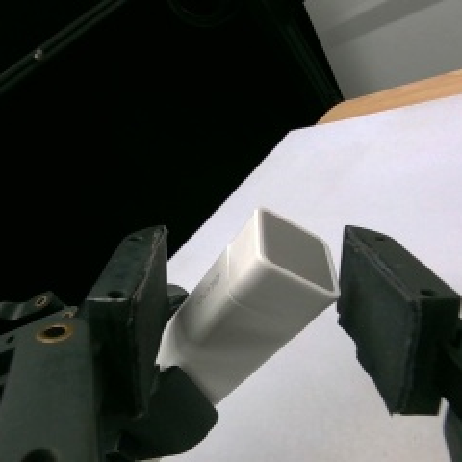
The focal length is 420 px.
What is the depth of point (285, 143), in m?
0.61
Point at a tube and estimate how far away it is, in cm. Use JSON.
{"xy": [249, 297], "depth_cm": 9.1}
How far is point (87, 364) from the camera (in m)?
0.06
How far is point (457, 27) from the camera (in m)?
1.34
